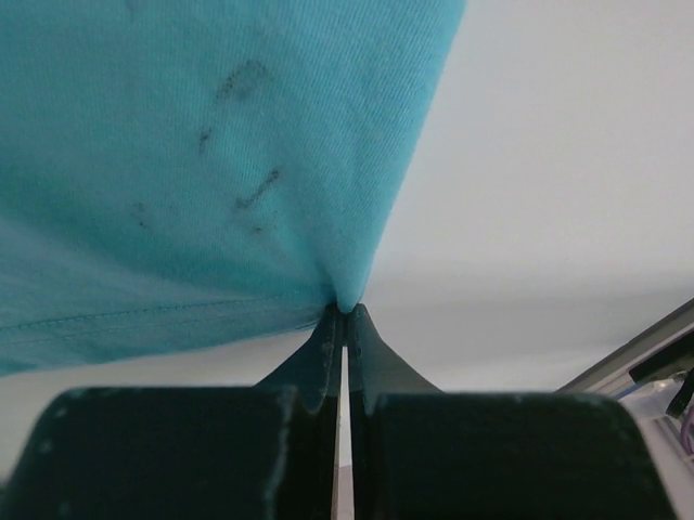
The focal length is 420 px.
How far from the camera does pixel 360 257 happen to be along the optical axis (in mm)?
127

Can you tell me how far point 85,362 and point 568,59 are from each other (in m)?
0.168

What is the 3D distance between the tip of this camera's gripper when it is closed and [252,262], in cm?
4.2

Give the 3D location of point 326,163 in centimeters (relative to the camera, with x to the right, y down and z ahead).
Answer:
(-0.6, -2.4, 10.0)

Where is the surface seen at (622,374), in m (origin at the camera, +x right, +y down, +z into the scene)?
(0.205, 0.084, 0.316)

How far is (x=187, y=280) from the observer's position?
12.3 cm

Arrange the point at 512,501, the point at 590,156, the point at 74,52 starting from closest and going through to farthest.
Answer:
the point at 512,501 → the point at 74,52 → the point at 590,156

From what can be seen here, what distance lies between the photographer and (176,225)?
4.20 inches

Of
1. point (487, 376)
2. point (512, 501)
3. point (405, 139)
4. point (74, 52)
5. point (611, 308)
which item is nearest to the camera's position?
point (512, 501)

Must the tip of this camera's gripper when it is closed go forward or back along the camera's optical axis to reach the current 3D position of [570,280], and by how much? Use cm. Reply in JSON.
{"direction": "forward", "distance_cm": 3.0}

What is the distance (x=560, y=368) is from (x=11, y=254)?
11.75 inches

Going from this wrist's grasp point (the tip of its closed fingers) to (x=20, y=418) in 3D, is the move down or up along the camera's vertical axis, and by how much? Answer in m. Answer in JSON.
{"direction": "down", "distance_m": 0.043}

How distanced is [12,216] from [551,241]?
0.158 m

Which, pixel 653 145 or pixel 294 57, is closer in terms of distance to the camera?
pixel 294 57

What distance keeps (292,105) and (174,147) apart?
0.089ft

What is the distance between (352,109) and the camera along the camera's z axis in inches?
3.61

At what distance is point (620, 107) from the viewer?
0.107 meters

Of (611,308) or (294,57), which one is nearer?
(294,57)

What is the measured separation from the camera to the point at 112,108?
0.082m

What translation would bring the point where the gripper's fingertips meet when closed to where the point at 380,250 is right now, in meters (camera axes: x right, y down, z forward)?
(0.011, -0.022, -0.019)

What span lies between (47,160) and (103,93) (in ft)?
0.068

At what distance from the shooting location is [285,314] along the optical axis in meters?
0.145

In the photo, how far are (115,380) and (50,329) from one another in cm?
3.9

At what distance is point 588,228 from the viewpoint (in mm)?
149

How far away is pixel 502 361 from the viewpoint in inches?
9.50

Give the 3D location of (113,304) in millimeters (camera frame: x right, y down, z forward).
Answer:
(-71, 12, 127)

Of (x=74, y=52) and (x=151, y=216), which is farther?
(x=151, y=216)
